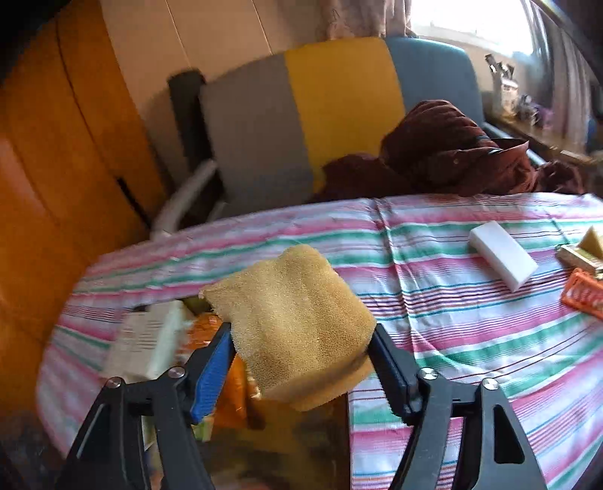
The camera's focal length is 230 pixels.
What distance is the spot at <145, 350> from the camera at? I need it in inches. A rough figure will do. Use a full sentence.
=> The spot at <145, 350> sits 7in from the camera.
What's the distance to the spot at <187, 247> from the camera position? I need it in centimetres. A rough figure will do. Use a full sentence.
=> The spot at <187, 247> lies at roughly 39cm from the camera.
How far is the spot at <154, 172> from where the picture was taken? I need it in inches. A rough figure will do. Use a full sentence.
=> The spot at <154, 172> is at a depth of 40in.
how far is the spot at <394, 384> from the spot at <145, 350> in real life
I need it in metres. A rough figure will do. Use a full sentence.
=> Taking depth into account, the spot at <145, 350> and the spot at <394, 384> are 0.23m apart.
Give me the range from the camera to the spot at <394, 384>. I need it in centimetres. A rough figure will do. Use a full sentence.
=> From where the picture was taken, the spot at <394, 384> is about 7cm away.
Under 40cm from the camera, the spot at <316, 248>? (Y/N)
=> Y
